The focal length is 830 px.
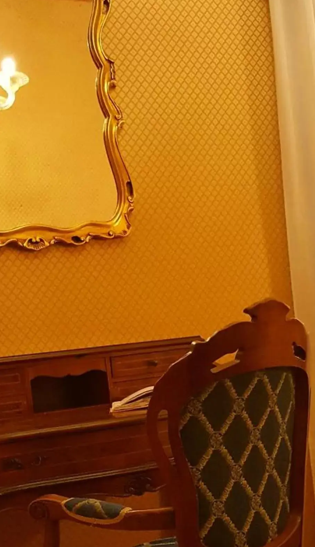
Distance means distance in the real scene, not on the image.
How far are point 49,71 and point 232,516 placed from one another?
172cm

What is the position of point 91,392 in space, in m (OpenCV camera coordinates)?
(-0.21, 0.37, 2.59)

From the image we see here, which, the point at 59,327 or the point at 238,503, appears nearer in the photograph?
the point at 238,503

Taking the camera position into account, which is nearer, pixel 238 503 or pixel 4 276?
pixel 238 503

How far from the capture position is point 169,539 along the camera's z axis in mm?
1968

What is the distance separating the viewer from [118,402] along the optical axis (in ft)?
7.53

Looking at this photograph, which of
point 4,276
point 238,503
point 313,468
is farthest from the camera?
point 313,468

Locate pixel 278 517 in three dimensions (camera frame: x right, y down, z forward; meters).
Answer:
(0.25, 0.50, 1.68)

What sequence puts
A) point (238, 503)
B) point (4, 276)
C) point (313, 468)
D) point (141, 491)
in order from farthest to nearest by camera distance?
point (313, 468)
point (4, 276)
point (141, 491)
point (238, 503)

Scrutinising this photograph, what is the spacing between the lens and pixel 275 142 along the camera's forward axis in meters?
3.24

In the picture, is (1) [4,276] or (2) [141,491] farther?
(1) [4,276]

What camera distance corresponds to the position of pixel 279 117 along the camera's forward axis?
10.6 ft

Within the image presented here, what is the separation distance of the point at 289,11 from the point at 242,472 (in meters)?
2.14

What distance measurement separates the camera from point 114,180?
284cm

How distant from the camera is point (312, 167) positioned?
316cm

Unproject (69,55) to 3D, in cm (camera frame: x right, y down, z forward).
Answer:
(-29, -71, 282)

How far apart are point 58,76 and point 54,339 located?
86 cm

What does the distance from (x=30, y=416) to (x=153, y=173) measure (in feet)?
3.34

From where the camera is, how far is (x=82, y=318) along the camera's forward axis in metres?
2.73

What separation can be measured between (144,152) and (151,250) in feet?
1.10

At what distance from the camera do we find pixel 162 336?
2879 millimetres

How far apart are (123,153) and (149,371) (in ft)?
2.52

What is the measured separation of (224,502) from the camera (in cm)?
157
